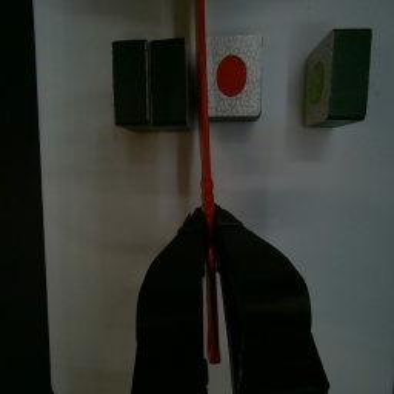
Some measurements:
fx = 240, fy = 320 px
depth to the spot at pixel column 345, row 296 - 17.3 cm
distance camera to the spot at pixel column 136, row 59 - 13.1 cm
camera-to-spot at pixel column 268, row 168 distance - 16.9 cm
less depth (the spot at pixel column 51, row 290 vs the spot at pixel column 321, row 156) - The spot at pixel column 321, row 156
